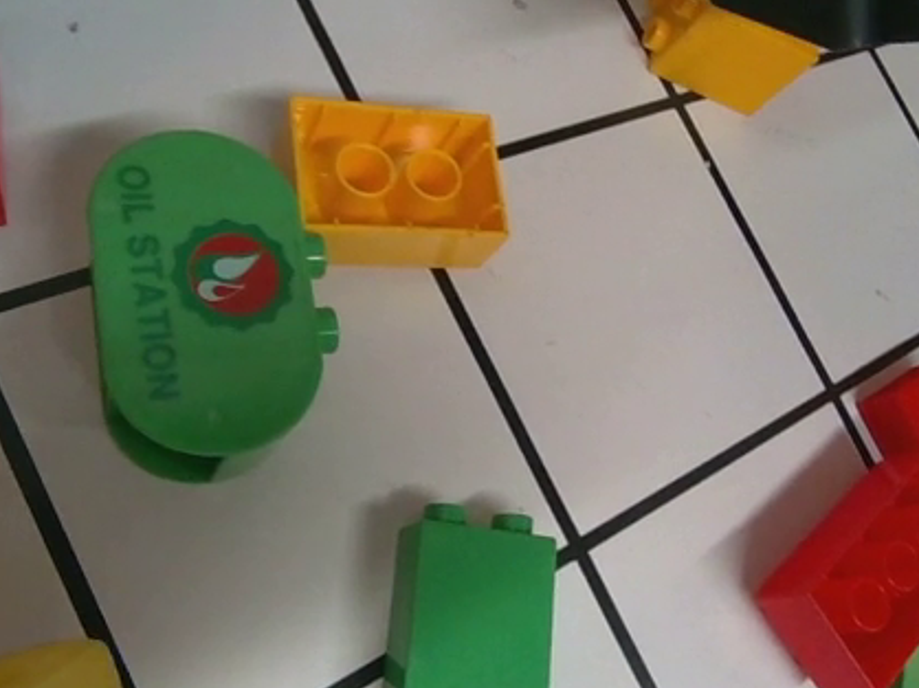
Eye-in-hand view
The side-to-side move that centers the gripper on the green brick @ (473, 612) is 1.0 centimetres left.
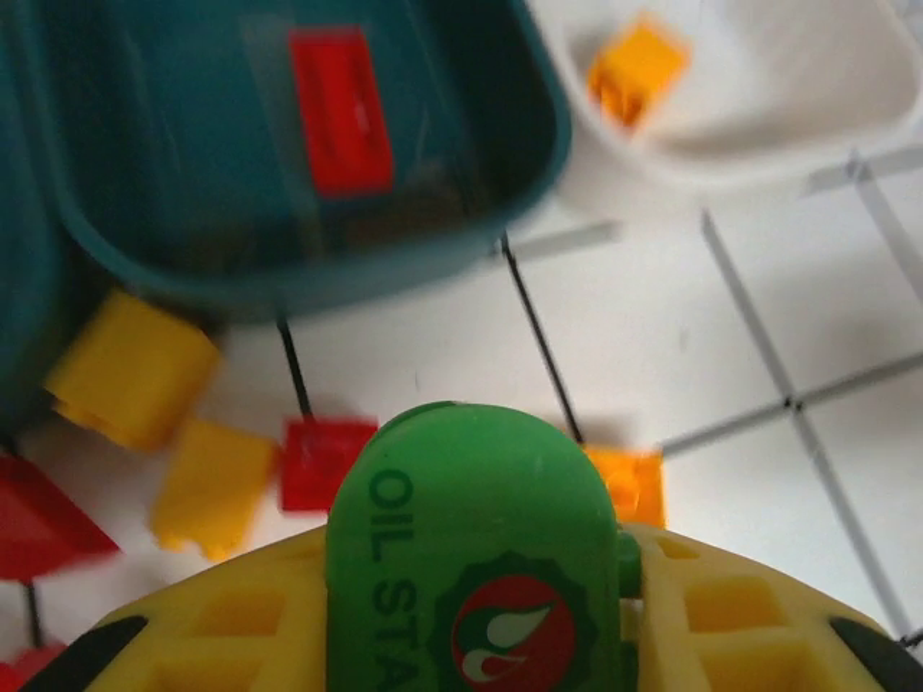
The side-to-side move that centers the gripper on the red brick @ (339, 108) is 5.2 centimetres left.
